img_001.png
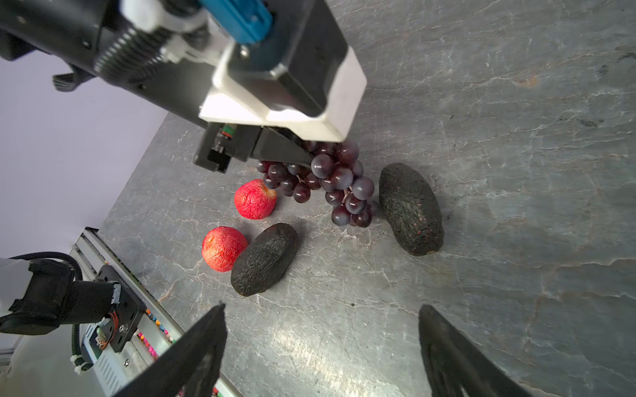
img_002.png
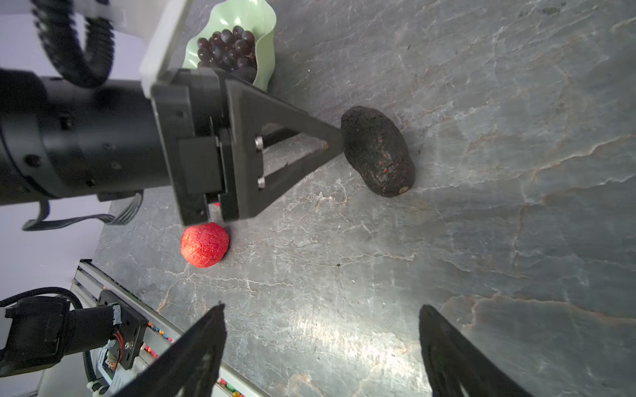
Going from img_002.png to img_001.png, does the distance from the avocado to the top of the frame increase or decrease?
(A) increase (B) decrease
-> A
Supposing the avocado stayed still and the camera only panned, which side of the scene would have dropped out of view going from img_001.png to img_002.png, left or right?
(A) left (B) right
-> B
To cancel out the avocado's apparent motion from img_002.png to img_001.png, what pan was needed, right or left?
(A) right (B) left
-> B
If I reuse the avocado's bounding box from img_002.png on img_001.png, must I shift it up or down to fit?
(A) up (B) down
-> B
